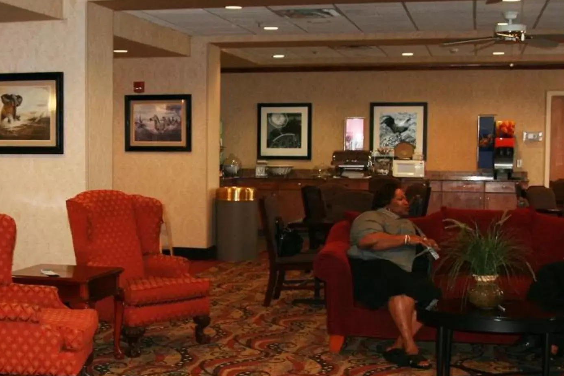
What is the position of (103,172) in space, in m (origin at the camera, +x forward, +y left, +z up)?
(9.01, 1.67, 0.15)

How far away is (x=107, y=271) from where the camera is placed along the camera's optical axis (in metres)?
6.60

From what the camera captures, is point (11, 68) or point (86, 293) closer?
point (86, 293)

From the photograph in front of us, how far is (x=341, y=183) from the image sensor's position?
48.6 feet

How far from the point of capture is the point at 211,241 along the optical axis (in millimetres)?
13221

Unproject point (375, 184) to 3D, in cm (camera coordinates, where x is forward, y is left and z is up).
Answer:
(1261, -117, 4)

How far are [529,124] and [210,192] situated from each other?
627cm

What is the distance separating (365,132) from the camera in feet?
55.6

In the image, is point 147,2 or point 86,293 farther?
point 147,2

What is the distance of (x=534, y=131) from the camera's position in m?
16.7

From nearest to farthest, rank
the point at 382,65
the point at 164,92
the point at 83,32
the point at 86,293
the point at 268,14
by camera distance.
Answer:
the point at 86,293
the point at 83,32
the point at 268,14
the point at 164,92
the point at 382,65

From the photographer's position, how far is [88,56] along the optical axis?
342 inches

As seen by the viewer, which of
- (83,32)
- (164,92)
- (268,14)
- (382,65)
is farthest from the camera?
(382,65)

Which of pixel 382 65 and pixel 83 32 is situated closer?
pixel 83 32

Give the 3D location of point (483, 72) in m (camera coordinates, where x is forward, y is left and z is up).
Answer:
(16.72, -3.29, 1.89)

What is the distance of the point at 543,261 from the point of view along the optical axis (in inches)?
327

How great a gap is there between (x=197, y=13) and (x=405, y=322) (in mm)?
4822

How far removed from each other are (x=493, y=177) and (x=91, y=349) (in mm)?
9974

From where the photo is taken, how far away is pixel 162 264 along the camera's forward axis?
7839mm

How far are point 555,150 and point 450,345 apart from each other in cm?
1097

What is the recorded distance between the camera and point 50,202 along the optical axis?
8.72 metres

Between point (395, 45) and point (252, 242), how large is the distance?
10.5 ft

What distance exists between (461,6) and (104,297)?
5309 mm
